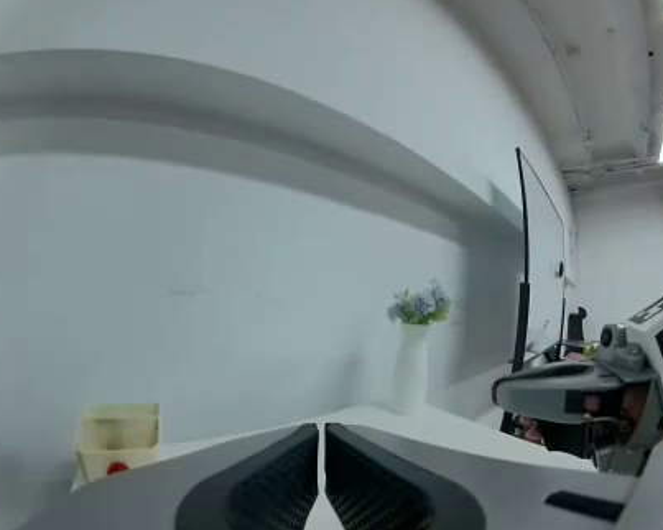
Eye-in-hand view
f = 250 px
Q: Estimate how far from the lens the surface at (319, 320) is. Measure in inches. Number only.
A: 25.9
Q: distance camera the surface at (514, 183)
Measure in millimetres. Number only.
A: 1248
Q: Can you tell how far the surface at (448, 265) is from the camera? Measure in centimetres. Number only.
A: 101.8
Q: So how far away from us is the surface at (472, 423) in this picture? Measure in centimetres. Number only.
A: 49.3
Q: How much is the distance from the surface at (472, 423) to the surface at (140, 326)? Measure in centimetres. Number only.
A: 79.9
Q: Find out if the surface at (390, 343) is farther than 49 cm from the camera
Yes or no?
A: Yes.
